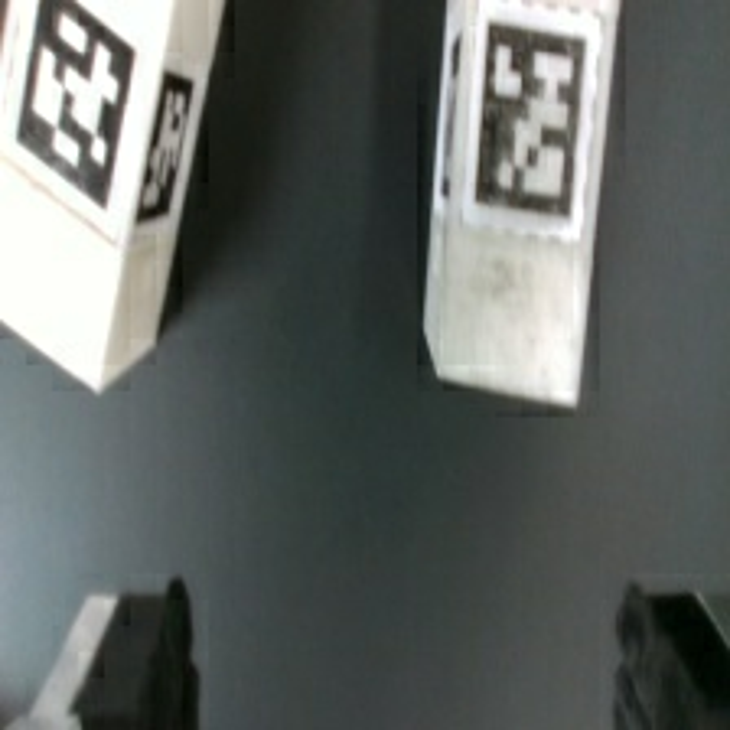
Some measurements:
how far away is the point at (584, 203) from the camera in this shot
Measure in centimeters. 10.7 centimeters
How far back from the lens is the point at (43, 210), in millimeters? 107 millimeters
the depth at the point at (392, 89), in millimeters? 133 millimeters
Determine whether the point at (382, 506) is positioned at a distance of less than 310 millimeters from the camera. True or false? true
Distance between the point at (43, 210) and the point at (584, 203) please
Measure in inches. 4.4 inches
